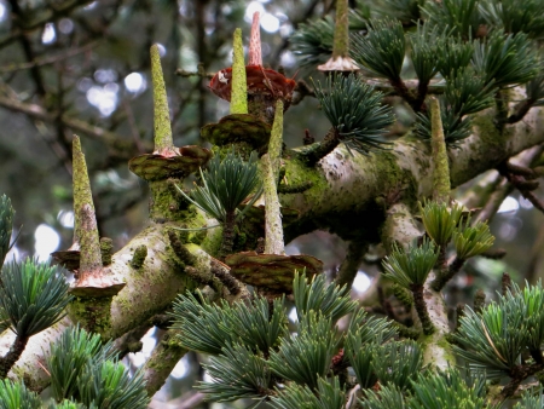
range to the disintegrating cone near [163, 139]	593mm
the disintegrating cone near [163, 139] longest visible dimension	70mm
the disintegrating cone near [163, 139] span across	43mm
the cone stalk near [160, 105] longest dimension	57mm
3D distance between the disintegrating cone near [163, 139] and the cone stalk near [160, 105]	18mm
